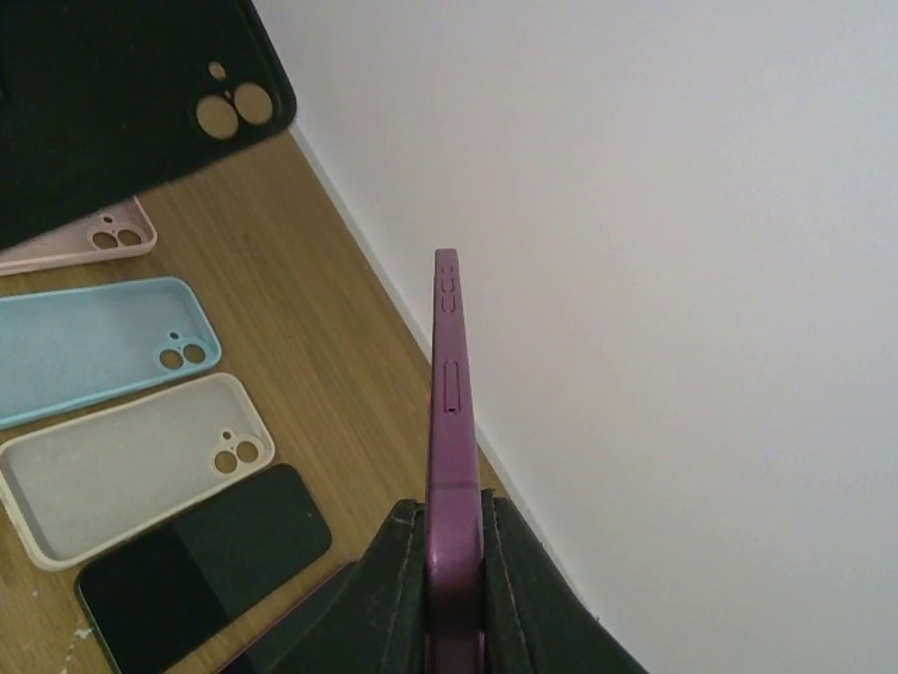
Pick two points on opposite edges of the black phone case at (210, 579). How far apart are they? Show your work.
True size ≈ 7.0 cm
Edge pixels: (176, 517), (232, 619)
Size in the image = √((232 − 176)² + (619 − 517)²) = 116 px
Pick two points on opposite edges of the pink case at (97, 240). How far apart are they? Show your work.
True size ≈ 10.2 cm
Edge pixels: (9, 274), (149, 221)
Size in the image = √((149 − 9)² + (274 − 221)²) = 150 px
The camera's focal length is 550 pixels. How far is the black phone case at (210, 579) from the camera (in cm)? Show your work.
Distance = focal length × true size ÷ size in the image = 550 × 7.0 ÷ 116 = 33.2 cm
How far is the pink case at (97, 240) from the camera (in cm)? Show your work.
Distance = focal length × true size ÷ size in the image = 550 × 10.2 ÷ 150 = 37.4 cm
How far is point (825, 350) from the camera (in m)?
0.402
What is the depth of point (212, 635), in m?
0.316
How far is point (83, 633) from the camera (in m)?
0.282
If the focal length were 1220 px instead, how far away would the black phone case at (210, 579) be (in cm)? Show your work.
Distance = focal length × true size ÷ size in the image = 1220 × 7.0 ÷ 116 = 73.6 cm
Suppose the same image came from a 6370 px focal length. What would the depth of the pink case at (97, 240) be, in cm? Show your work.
Distance = focal length × true size ÷ size in the image = 6370 × 10.2 ÷ 150 = 433.2 cm
